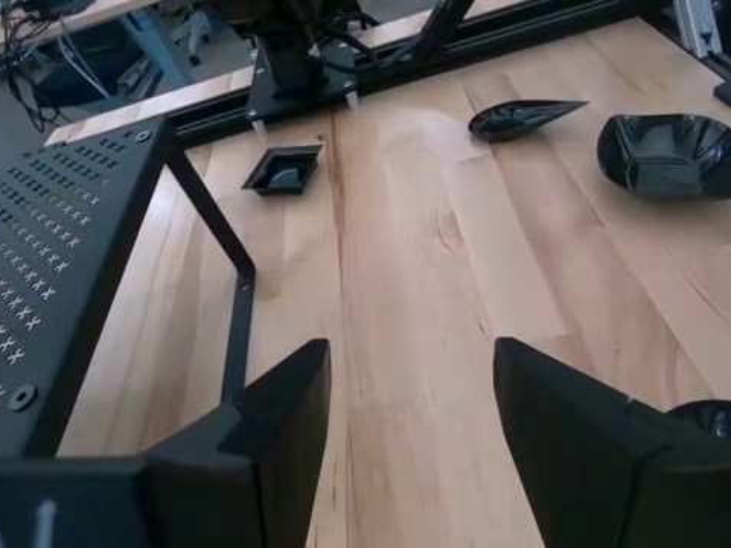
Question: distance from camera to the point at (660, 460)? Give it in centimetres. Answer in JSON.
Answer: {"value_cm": 5.7}

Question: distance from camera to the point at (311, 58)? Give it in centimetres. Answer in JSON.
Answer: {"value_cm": 52.5}

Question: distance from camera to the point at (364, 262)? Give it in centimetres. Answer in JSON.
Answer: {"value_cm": 36.6}

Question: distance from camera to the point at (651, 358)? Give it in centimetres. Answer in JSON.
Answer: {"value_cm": 25.9}

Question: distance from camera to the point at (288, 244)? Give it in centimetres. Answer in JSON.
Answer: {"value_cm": 40.6}

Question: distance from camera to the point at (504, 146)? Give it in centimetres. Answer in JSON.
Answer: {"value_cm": 41.7}

